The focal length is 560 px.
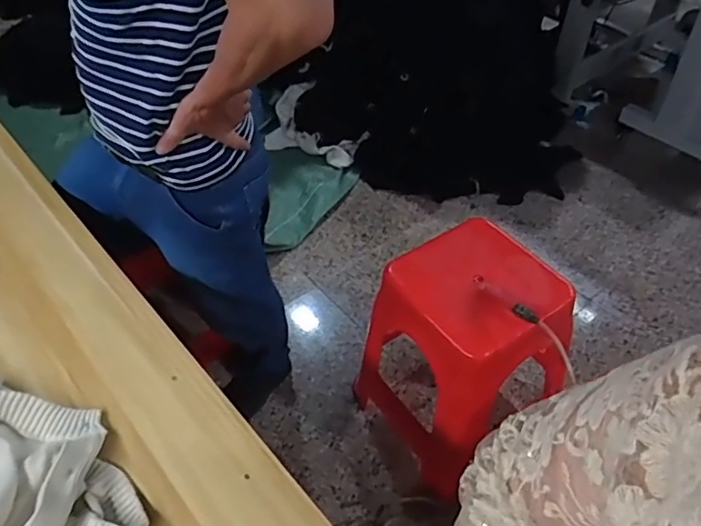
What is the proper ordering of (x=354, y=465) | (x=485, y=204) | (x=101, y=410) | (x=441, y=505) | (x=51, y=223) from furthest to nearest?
(x=485, y=204)
(x=354, y=465)
(x=441, y=505)
(x=51, y=223)
(x=101, y=410)

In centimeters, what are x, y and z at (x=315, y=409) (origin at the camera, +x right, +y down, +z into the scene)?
(-9.4, 39.4, 152.6)

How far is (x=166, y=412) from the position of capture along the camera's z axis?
0.741m

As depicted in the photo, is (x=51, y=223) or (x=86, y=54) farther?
(x=51, y=223)

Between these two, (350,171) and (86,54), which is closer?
(86,54)

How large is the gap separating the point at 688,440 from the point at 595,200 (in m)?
2.071

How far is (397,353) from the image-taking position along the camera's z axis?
1653mm

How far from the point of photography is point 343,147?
2276mm

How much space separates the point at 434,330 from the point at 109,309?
59.6cm

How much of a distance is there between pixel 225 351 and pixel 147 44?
3.178 ft

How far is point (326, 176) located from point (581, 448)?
76.33 inches

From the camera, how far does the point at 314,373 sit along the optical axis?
1.604m

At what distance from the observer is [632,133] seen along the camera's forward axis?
2.171 metres

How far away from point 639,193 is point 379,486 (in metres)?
1.472

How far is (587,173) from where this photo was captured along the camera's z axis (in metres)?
2.156

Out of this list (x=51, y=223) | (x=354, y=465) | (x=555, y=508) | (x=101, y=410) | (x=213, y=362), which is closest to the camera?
(x=555, y=508)

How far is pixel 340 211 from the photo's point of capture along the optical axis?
2062 mm

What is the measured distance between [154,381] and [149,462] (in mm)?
118

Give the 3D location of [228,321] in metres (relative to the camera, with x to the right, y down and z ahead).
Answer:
(-0.263, 0.125, 1.222)

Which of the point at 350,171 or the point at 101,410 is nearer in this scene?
the point at 101,410

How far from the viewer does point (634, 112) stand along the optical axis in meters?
2.190

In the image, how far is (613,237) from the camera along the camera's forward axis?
75.60 inches

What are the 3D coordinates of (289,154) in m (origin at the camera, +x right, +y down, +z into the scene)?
(-0.252, -0.445, 2.316)
